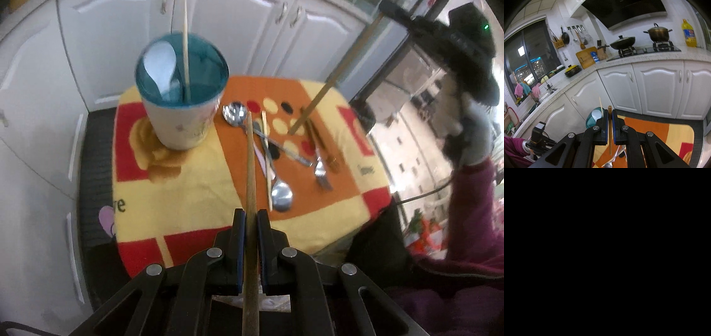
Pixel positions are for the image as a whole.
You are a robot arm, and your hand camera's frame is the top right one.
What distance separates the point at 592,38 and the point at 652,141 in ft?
4.820

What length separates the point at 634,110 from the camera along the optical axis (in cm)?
97.9

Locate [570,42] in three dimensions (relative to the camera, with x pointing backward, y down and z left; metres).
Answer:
(-0.953, -0.750, 0.565)

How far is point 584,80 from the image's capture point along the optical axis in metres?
0.817

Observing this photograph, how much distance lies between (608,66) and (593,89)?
1.061 feet

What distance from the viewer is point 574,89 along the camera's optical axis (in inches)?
29.09

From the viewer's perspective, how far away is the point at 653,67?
1.744ft

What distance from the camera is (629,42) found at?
717mm

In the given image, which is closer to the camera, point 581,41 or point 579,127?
point 579,127

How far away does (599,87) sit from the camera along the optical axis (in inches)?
38.97

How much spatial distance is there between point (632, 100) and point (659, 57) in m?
0.584

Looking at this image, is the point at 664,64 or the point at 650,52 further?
the point at 650,52

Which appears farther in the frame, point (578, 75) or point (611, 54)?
point (611, 54)

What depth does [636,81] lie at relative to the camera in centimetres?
70.9

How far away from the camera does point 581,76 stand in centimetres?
76.7

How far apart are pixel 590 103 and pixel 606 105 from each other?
29.3 centimetres

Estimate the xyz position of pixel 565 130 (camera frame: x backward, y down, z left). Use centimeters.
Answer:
(-66.4, 38.9, 43.1)
